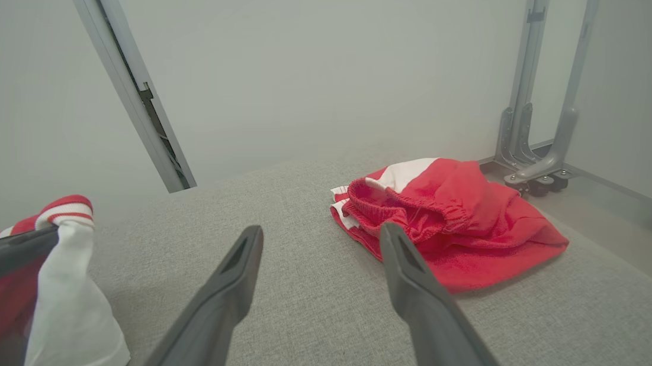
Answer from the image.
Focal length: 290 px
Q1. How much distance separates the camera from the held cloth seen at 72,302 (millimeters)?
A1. 149

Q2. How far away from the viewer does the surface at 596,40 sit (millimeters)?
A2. 691

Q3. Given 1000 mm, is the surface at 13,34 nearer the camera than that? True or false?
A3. true

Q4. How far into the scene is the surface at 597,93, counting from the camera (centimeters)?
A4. 71.7

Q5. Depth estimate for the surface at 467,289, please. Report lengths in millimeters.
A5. 201

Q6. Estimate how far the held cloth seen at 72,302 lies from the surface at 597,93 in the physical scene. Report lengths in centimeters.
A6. 101.8

